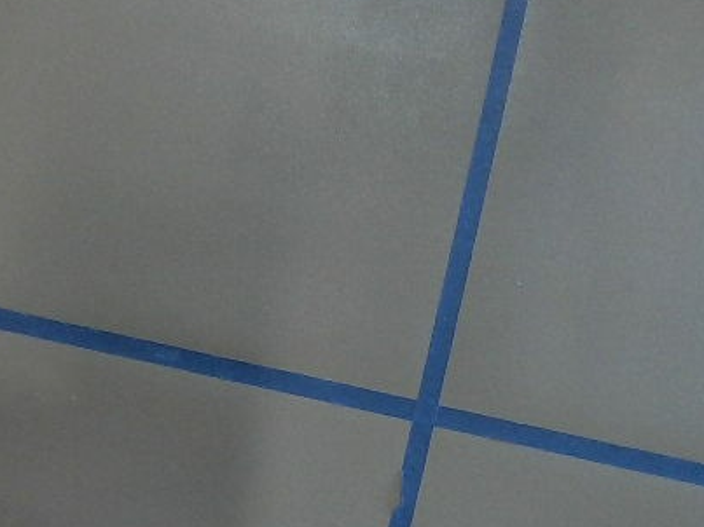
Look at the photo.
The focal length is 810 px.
How much distance separates the camera from point (226, 390)? Give it in m. Reply in plain English.
=> I'd estimate 0.369 m.
How much distance separates the camera from point (699, 403)? Give it in m. Reply in plain English.
=> I'd estimate 0.376 m.
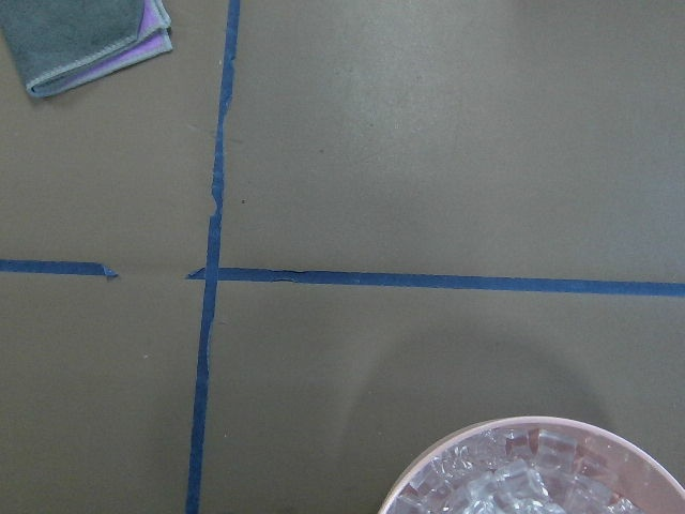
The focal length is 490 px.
How much distance separates the camera from point (306, 16)? Give it in m. Reply in plain English.
=> I'd estimate 0.414 m.
How much distance separates the camera from point (187, 150)? Give it in m. Reply in plain English.
=> I'd estimate 0.400 m.
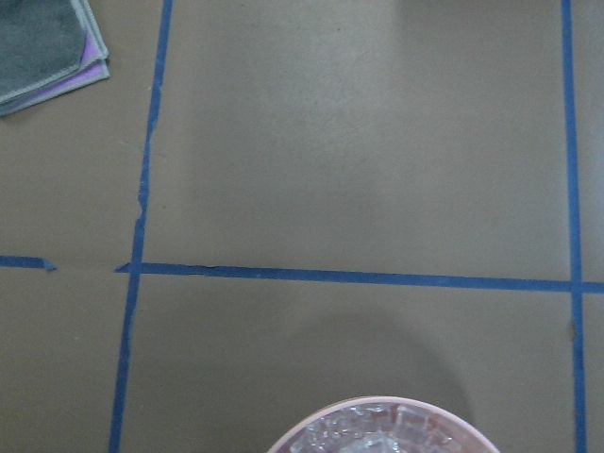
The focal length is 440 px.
How much distance separates the camera from point (328, 184)? Give it in m. Reply in plain English.
=> I'd estimate 0.414 m.
How much distance separates the camera from point (167, 293)? Give it in m. Reply in plain English.
=> I'd estimate 0.399 m.
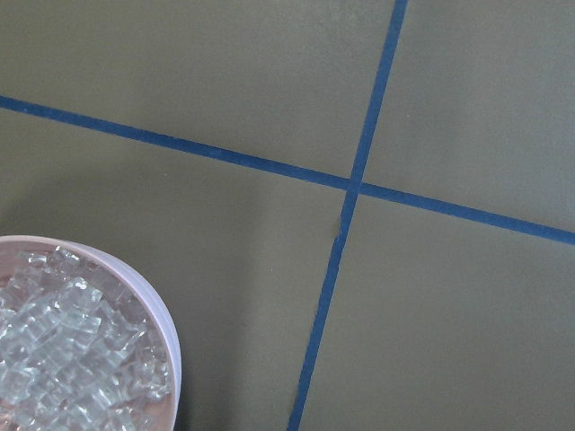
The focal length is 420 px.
How much distance separates the camera from point (363, 415)? Give it in m. Reply in plain English.
=> I'd estimate 0.364 m.
How much distance separates the camera from point (58, 30)? Give it in m. Reply in plain English.
=> I'd estimate 0.355 m.
